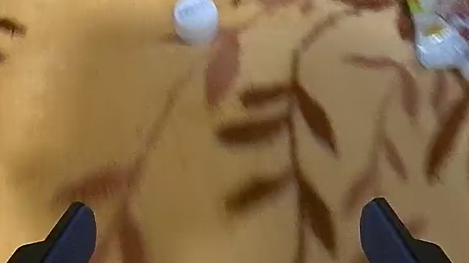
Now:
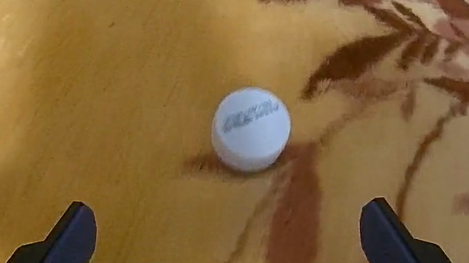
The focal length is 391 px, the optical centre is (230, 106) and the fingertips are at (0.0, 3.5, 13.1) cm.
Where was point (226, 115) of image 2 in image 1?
[180, 8]
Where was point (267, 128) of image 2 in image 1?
[204, 14]
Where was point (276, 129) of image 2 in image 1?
[210, 15]
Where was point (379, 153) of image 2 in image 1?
[282, 32]
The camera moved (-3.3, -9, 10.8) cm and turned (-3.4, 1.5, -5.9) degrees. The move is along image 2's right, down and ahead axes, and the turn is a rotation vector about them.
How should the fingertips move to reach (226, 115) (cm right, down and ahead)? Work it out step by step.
Match in image 1: (180, 8)
Lens distortion: small
Corrected for the turn = (180, 8) rotated by (3.4, -1.5, 5.9) degrees = (180, -23)
Shift in y = -23 - 115 = -138 px
Pixels from centre = -23 - 106 = -129 px
Depth = (focal length * move down - pixels from centre * move ahead) / shift = (391 * (-9) - (-129) * 10.8) / (-138) = (-3519 - (-1393.2)) / (-138) = -2125.8 / (-138) = 15.4 cm
Right of the camera = (x - centre x) * depth / focal length = (226 - 230) * 15.4 / 391 = -0.2 cm
Down from the camera = (y - centre y) * depth / focal length = (115 - 106) * 15.4 / 391 = 0.4 cm
From the fingertips = (right, down, depth) - fingertips = (-0.2, 0.4, 15.4) - (0.0, 3.5, 13.1) = (-0.2, -3.1, 2.3) cm
Between the fingers? no
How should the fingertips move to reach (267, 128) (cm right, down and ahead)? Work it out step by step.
Match in image 1: (204, 14)
Lens distortion: small
Corrected for the turn = (204, 14) rotated by (3.4, -1.5, 5.9) degrees = (204, -14)
Shift in y = -14 - 128 = -142 px
Pixels from centre = -14 - 106 = -120 px
Depth = (focal length * move down - pixels from centre * move ahead) / shift = (391 * (-9) - (-120) * 10.8) / (-142) = (-3519 - (-1296)) / (-142) = -2223 / (-142) = 15.7 cm
Right of the camera = (x - centre x) * depth / focal length = (267 - 230) * 15.7 / 391 = 1.5 cm
Down from the camera = (y - centre y) * depth / focal length = (128 - 106) * 15.7 / 391 = 0.9 cm
From the fingertips = (right, down, depth) - fingertips = (1.5, 0.9, 15.7) - (0.0, 3.5, 13.1) = (1.5, -2.6, 2.6) cm
Between the fingers? no
